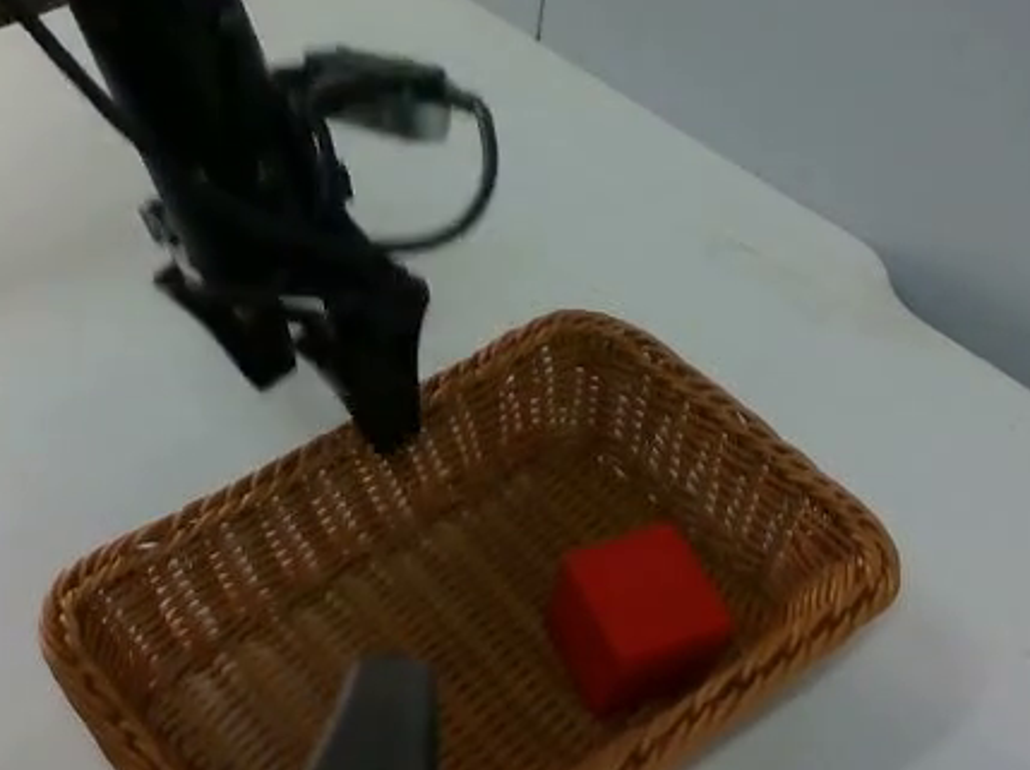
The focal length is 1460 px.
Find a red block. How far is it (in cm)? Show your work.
Location: (642, 620)
Endpoints: (561, 652), (707, 579)
Size in the image = √((707 - 561)² + (652 - 579)²) = 163 px
Actual size ≈ 6.6 cm
Distance from the camera = focal length · actual size / size in the image = 1460 · 6.6 / 163 = 59.1 cm
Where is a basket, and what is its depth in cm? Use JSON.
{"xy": [205, 641], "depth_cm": 58.8}
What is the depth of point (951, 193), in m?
0.775
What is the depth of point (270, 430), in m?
0.699
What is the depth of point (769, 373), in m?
0.748
